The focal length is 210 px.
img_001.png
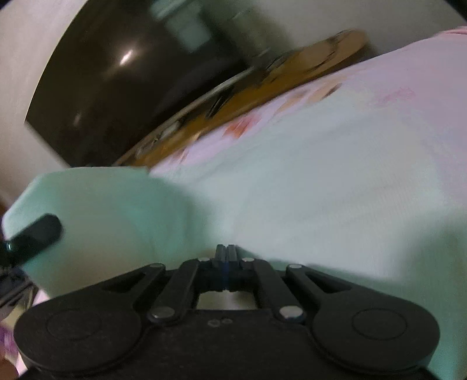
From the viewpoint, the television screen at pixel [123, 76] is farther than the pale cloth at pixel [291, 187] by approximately 55.0 cm.
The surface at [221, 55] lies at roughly 66.2 cm from the camera.
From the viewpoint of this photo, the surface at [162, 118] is 86.7 cm away.
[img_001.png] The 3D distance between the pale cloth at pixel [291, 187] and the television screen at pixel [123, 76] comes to 88.9 cm.
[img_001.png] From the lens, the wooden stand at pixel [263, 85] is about 68.4 cm away.
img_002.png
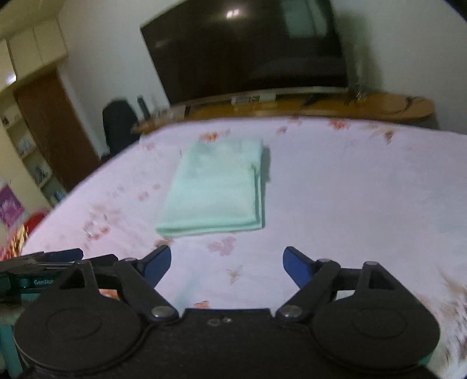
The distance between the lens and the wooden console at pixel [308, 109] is 85.9 cm.
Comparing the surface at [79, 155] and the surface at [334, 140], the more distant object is the surface at [79, 155].
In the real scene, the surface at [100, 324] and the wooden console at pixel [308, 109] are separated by 99.6 cm, point to point.
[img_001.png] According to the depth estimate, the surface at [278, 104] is 29.9 cm from the camera.
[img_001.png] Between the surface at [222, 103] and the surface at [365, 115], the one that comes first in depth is the surface at [365, 115].
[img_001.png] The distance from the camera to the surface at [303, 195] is 15.7 cm.
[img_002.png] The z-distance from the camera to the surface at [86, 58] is 173.7 cm.
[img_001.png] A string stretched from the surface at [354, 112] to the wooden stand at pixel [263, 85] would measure 59.3 cm.
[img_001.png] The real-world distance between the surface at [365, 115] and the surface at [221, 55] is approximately 67.5 cm.
